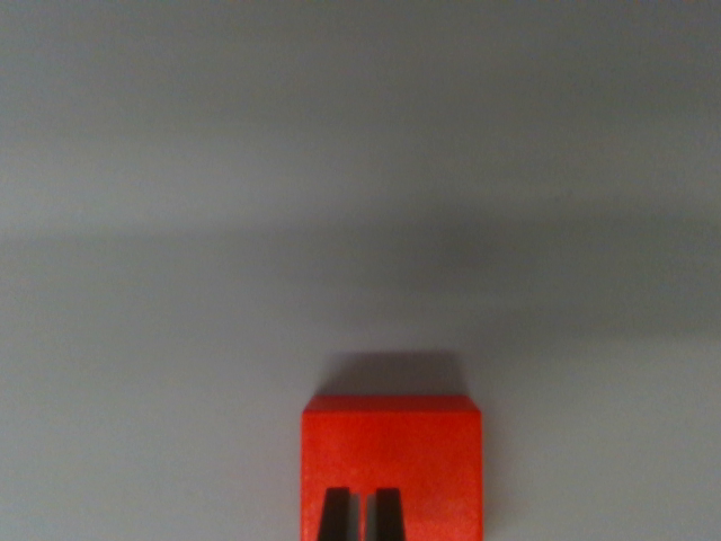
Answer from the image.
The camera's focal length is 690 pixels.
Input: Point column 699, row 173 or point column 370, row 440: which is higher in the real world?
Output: point column 370, row 440
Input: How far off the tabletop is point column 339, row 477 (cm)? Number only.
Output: 2.0
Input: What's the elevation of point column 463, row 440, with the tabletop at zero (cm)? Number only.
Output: 2.1
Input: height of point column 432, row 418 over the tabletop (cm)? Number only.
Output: 2.1
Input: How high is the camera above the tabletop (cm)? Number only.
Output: 18.8
